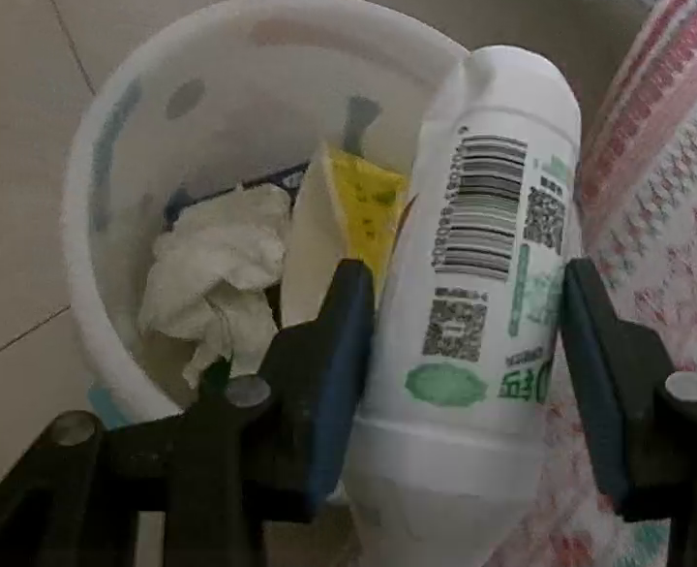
Need the camera-distance difference: pixel (228, 237) minus pixel (350, 448). I need it in cm. 16.9 centimeters
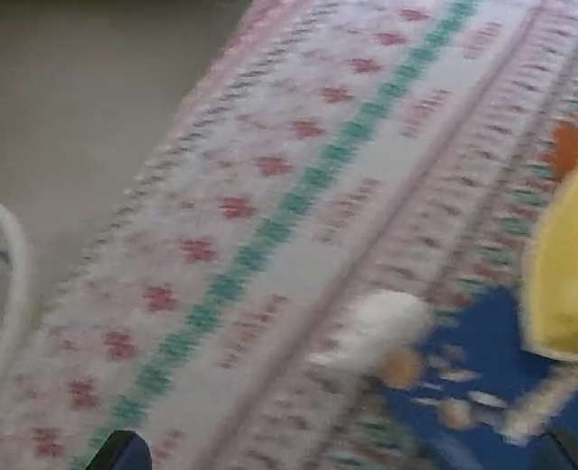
Need the camera-distance difference: pixel (139, 399) minus pixel (477, 426). I need it in cm. 5.9 centimeters
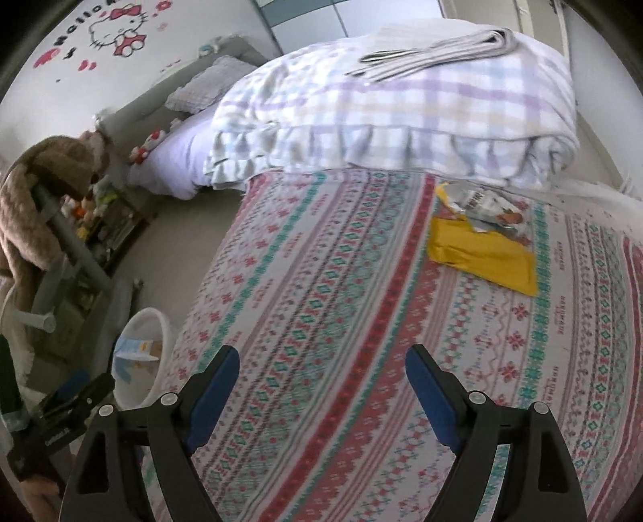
Need the camera-distance difference: pixel (302, 94) minus pixel (308, 276). I need it in cm. 4.3 centimeters
